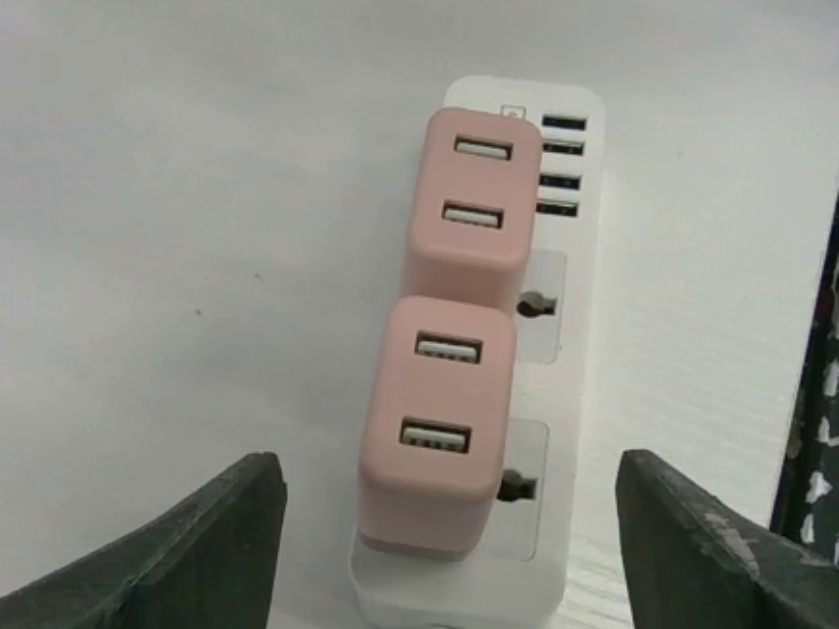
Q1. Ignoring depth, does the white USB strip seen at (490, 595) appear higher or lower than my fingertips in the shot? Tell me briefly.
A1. The white USB strip seen at (490, 595) is lower in the shot.

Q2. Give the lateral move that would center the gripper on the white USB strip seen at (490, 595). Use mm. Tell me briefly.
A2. Estimate: 9 millimetres right.

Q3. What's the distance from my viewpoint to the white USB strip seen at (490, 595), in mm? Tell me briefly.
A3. Depth: 183 millimetres.

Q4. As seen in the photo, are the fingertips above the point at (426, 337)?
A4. No.

